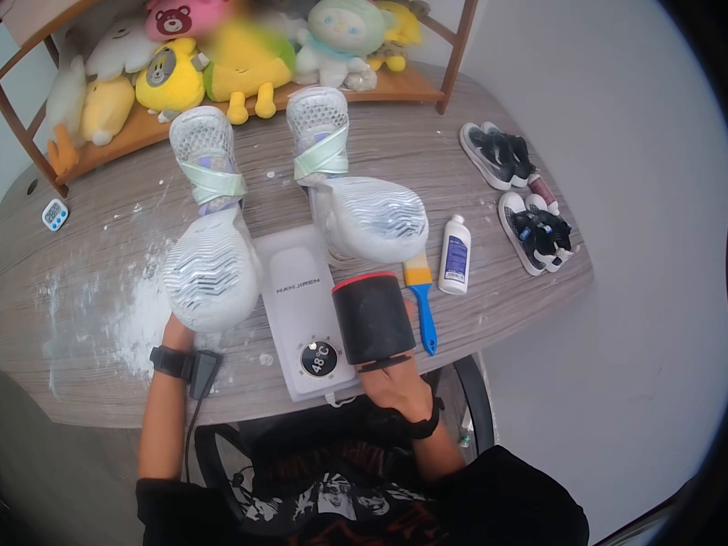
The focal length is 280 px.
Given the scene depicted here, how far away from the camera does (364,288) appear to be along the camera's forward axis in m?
0.215

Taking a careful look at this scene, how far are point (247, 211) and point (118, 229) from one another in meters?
0.277

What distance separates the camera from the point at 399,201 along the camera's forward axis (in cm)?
20.4

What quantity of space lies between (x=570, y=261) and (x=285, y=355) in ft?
2.179

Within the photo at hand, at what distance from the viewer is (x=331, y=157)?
303mm

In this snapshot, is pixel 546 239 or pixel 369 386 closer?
pixel 369 386

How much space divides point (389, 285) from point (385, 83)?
23.36 inches

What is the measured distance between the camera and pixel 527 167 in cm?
54.5

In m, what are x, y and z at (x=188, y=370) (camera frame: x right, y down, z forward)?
(-0.226, 0.132, 0.300)

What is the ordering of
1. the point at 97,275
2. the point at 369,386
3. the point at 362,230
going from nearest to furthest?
the point at 362,230
the point at 369,386
the point at 97,275

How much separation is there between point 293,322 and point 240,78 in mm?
446

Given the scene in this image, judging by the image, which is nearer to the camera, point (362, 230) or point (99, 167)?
point (362, 230)

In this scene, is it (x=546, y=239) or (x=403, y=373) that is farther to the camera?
(x=546, y=239)

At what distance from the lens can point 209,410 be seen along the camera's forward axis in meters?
0.319

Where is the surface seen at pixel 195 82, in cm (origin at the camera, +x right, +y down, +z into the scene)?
(-31.9, -38.4, 38.1)

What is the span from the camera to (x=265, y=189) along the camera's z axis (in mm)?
452

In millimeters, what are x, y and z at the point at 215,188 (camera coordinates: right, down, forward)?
(-160, -93, 264)

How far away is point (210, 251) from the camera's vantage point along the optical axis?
0.180 meters

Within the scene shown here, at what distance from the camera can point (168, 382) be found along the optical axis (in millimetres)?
280

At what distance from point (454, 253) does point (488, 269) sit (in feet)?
0.316

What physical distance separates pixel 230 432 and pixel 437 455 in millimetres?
449

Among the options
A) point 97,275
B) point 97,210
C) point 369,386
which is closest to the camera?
point 369,386

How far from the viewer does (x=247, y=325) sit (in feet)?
1.220
